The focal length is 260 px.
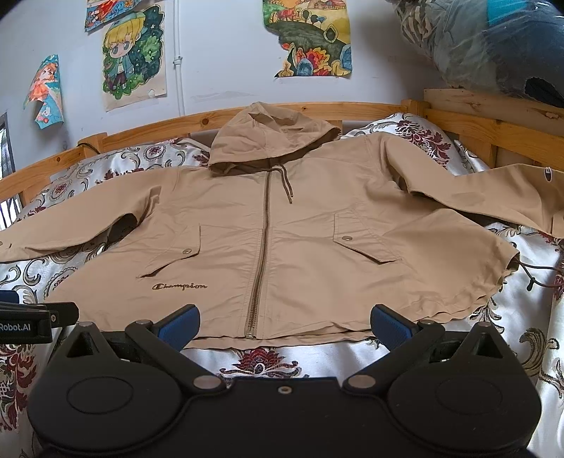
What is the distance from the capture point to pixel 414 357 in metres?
0.06

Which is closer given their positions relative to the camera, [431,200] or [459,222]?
[459,222]

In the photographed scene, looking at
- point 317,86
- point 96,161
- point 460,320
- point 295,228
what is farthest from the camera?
point 317,86

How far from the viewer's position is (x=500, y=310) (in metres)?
0.20

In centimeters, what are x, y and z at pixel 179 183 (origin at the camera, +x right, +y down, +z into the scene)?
(-26.0, -14.7, 59.8)

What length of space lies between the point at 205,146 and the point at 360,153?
1.485 feet

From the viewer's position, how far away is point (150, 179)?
568 mm

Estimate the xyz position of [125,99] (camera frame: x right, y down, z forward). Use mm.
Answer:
(-546, -489, 672)

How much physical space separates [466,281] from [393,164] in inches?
10.61

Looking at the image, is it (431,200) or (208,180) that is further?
(208,180)

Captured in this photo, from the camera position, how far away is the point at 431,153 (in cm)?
48.6

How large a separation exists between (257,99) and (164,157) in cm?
32.7

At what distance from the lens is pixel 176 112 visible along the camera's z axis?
0.72m

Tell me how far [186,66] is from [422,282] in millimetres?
850

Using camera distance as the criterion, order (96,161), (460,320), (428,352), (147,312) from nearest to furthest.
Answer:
1. (428,352)
2. (460,320)
3. (147,312)
4. (96,161)

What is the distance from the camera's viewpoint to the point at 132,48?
0.59 metres

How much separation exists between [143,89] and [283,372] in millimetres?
902

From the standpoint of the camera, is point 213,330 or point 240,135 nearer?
point 213,330

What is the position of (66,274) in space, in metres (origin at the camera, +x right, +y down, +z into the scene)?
(-0.362, 0.053, 0.319)

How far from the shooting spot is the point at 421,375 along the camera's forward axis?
5.3 cm

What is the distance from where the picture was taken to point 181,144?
26.83 inches

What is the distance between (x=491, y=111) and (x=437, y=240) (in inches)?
14.91

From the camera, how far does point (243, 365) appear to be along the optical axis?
0.702 feet
